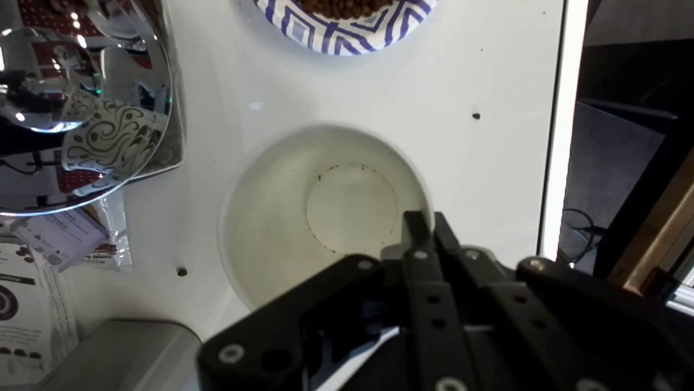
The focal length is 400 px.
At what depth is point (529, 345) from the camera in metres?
0.081

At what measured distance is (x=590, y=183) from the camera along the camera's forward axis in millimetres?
1160

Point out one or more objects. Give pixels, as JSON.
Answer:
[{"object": "white paper cup", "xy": [271, 216]}]

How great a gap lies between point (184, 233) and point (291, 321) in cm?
31.6

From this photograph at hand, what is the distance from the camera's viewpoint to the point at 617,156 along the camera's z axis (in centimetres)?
113.8

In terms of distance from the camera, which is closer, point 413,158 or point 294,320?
point 294,320

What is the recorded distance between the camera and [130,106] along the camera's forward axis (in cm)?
21.4

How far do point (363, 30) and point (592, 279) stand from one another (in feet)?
0.776

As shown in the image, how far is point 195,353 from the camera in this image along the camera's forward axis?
0.400 m

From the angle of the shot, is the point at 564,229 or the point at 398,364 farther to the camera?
the point at 564,229

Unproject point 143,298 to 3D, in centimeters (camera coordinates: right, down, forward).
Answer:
(-20.8, 10.2, 40.2)

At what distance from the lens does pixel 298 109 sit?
335 mm

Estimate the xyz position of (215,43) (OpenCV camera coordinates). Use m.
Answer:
(-0.109, -0.124, 0.322)

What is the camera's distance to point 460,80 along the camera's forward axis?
1.056ft

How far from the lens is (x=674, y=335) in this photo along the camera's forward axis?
0.092m

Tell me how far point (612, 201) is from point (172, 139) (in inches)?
49.95

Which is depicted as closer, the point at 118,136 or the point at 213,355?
the point at 213,355

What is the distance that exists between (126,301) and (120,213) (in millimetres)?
97
